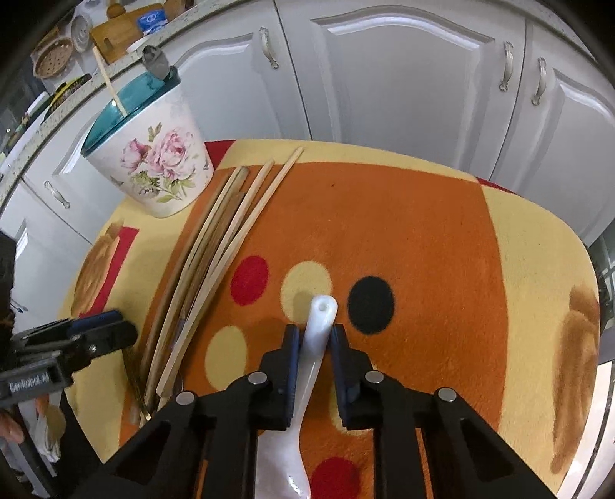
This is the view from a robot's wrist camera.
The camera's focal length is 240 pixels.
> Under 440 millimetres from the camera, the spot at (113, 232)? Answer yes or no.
yes
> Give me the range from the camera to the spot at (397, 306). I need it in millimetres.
128 millimetres or so.
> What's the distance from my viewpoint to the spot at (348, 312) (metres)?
Maybe 0.132 metres.
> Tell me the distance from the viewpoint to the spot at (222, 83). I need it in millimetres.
The camera is 423 millimetres from the spot at (222, 83).
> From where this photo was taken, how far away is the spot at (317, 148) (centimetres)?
Somewhere near 21.0 centimetres.
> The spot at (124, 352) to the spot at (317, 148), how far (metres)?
Straight line: 0.258 metres.
